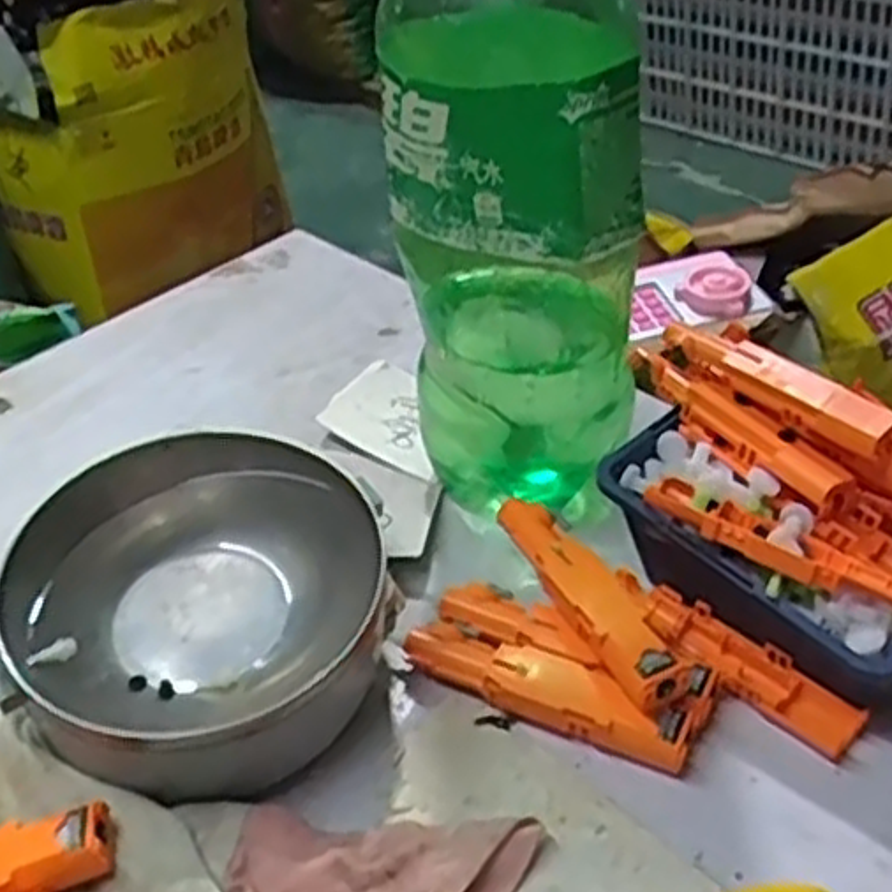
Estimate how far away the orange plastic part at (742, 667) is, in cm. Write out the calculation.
Opposite edges: (619, 574), (861, 733)
Real size ≈ 12.0 cm
Apparent size = √((861 − 619)² + (733 − 574)²) = 290 px
Focal length ≈ 1110 px
Depth = focal length × real size / apparent size = 1110 × 12.0 / 290 = 45.9 cm
